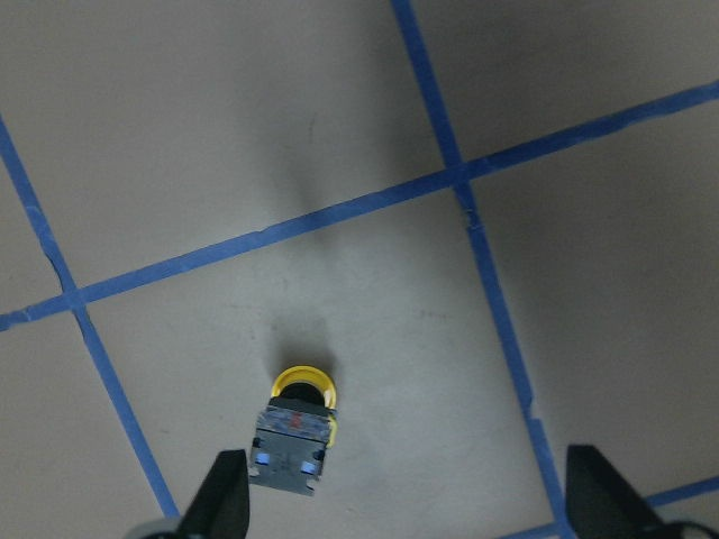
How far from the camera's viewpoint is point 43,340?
0.317 metres

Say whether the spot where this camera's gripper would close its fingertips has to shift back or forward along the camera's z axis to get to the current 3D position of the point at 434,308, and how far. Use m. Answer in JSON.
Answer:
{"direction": "forward", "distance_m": 0.151}

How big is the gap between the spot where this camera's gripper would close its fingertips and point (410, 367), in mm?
160

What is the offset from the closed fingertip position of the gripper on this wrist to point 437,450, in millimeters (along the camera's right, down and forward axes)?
(35, 57, 170)

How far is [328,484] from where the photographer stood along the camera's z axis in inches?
13.20

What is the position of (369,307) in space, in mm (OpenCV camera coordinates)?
(3, 23, 312)

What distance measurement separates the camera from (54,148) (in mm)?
294

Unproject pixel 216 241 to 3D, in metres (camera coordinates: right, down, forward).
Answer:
(-0.087, -0.016, 0.304)

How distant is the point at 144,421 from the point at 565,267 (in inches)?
10.85

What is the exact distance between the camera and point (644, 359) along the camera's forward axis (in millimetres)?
318

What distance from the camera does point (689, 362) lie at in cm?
31.8

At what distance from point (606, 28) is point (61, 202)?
0.320 m

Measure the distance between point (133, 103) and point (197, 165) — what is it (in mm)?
48

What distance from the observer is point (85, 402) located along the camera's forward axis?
1.065ft

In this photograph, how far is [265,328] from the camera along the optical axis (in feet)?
1.031

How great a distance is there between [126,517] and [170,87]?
0.899ft

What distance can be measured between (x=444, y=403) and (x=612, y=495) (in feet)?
0.683

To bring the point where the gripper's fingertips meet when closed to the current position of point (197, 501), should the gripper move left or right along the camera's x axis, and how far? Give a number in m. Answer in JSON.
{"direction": "left", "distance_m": 0.050}

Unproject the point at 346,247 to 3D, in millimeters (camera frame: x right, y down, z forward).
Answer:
(-11, -12, 304)

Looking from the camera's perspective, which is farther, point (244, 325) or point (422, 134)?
point (244, 325)

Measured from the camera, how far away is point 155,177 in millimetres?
297

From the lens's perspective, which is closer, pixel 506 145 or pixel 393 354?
pixel 506 145

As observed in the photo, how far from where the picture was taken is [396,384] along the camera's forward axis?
0.321 metres

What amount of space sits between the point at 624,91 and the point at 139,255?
0.291 metres
